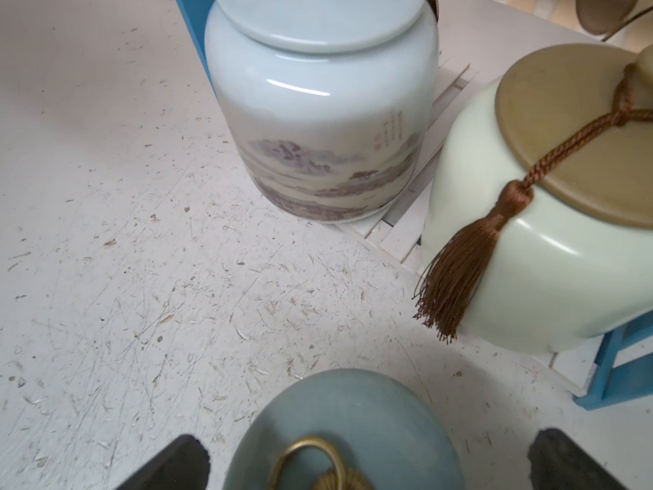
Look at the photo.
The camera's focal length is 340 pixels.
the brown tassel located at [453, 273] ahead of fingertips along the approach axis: 0.07 m
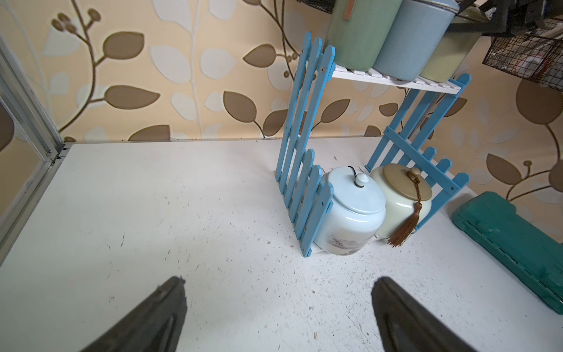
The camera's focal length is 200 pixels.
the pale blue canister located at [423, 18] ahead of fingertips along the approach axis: 0.25 m
